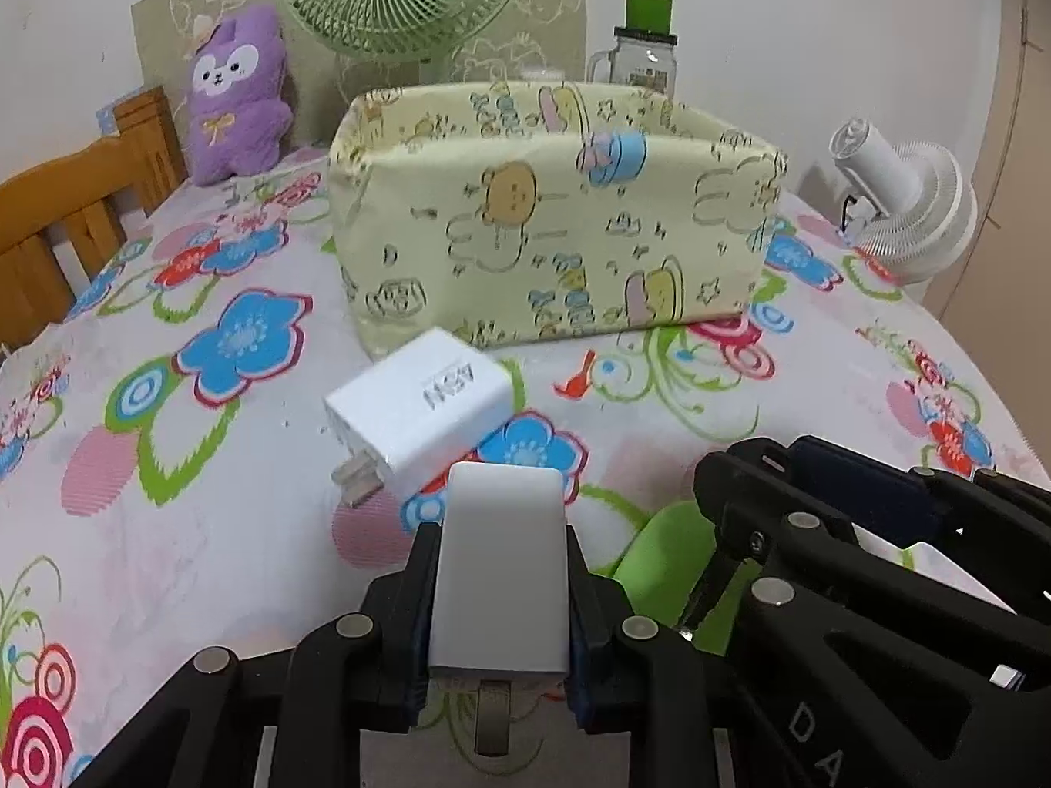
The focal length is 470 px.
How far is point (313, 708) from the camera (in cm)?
5.6
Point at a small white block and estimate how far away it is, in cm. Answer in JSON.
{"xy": [500, 568], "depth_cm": 8.8}
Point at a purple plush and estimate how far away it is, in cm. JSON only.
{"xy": [238, 92], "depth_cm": 37.8}
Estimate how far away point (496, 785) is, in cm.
10.1
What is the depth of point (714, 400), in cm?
19.4
